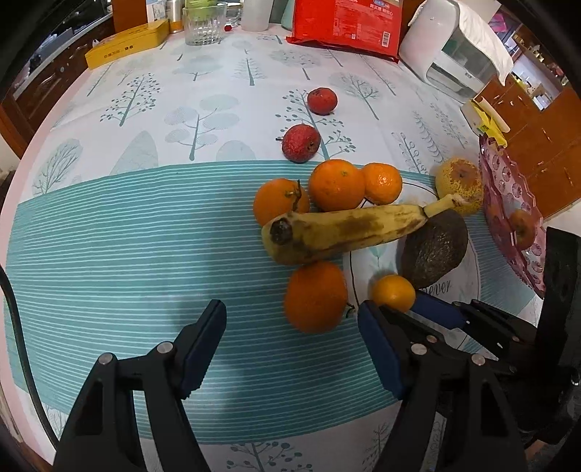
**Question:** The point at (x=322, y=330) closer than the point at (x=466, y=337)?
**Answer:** Yes

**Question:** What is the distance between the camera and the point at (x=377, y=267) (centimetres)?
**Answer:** Relative to the camera, the point at (x=377, y=267) sits at a depth of 17.8 centimetres.

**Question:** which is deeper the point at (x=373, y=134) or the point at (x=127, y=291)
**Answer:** Between the point at (x=127, y=291) and the point at (x=373, y=134), the one that lies farther from the camera is the point at (x=373, y=134).

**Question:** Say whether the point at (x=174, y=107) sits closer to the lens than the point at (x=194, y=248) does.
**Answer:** No

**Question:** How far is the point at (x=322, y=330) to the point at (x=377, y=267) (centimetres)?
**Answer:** The distance separating the point at (x=322, y=330) and the point at (x=377, y=267) is roughly 8.3 centimetres.

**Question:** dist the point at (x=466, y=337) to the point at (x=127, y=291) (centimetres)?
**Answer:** The 3D distance between the point at (x=466, y=337) and the point at (x=127, y=291) comes to 33.0 centimetres.

